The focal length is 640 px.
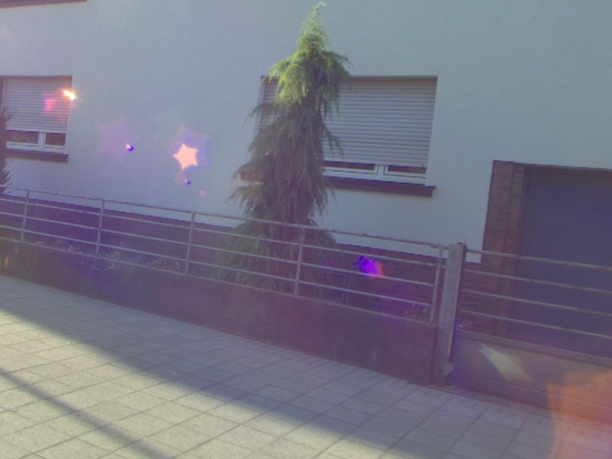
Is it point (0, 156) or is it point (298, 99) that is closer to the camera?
point (298, 99)

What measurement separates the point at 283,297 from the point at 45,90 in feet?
28.8

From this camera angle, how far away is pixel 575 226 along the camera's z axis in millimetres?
8488

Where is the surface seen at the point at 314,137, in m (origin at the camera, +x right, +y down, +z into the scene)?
(0.09, -1.11, 8.06)

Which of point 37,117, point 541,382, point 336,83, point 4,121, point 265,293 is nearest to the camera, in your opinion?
point 541,382

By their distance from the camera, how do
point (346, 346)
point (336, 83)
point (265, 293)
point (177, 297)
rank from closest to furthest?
point (346, 346)
point (265, 293)
point (177, 297)
point (336, 83)

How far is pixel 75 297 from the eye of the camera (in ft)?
25.3

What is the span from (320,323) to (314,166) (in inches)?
96.3

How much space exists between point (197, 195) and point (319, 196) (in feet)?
10.7

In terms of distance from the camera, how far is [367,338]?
6.14 m

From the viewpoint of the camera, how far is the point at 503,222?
28.3 ft

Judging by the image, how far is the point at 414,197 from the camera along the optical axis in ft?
30.1

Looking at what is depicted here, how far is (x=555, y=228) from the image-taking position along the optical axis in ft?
28.2

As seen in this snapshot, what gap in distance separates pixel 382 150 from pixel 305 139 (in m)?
1.85

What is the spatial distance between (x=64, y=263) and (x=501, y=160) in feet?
19.1

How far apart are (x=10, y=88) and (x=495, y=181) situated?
1018 centimetres

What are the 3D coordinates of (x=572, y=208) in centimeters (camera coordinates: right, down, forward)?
(335, -27, 849)

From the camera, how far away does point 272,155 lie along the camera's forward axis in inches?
329

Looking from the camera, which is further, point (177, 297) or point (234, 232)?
point (234, 232)

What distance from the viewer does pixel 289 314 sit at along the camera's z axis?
6504mm

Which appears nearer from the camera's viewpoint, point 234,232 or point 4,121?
point 234,232

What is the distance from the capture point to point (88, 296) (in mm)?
7751

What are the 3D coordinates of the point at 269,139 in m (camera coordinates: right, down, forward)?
(-0.46, -1.08, 7.96)
